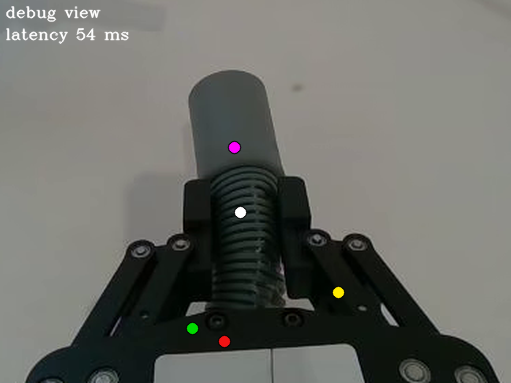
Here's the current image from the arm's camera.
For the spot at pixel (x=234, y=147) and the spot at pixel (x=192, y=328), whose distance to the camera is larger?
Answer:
The spot at pixel (x=234, y=147)
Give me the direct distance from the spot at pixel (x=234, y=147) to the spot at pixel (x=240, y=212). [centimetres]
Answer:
Approx. 2.3 cm
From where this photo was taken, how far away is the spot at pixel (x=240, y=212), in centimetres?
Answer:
Approx. 17.1 cm
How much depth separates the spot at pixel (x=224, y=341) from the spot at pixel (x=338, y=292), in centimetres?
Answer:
Approx. 2.5 cm
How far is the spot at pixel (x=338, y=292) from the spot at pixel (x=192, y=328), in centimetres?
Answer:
Approx. 4.3 cm
